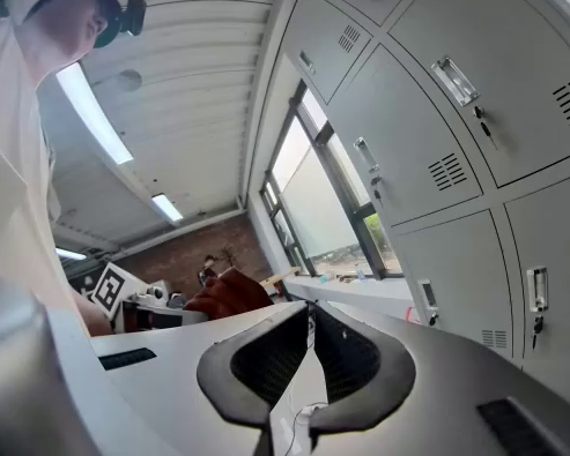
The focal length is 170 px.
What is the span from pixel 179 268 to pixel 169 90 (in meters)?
3.571

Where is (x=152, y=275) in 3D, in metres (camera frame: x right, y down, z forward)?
(-3.110, 1.118, 3.584)

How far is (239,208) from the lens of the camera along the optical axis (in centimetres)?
416.0

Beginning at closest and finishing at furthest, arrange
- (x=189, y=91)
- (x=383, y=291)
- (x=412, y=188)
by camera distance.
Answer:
(x=412, y=188) < (x=383, y=291) < (x=189, y=91)

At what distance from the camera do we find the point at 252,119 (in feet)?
6.436

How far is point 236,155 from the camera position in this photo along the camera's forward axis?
2.741 meters

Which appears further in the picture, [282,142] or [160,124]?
[282,142]

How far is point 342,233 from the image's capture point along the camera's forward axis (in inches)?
74.02

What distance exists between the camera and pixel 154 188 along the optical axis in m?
2.506

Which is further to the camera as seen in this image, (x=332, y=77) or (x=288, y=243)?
(x=288, y=243)

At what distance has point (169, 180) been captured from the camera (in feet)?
8.280

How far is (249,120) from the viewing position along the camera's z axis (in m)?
2.059

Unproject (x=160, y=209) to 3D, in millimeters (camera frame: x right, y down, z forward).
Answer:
(-2306, -313, 2906)

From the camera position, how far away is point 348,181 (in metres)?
1.502

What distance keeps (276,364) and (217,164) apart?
310.0 centimetres

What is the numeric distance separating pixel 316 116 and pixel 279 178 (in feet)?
4.775

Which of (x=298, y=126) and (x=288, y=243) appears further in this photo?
(x=288, y=243)

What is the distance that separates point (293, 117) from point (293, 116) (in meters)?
0.015

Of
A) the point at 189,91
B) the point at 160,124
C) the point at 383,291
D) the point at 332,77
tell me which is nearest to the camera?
the point at 332,77

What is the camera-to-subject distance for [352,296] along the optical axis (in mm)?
1508

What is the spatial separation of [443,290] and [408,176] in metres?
0.312

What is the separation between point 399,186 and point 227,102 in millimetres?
2145

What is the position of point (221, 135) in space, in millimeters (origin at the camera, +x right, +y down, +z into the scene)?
(-902, -1259, 2191)
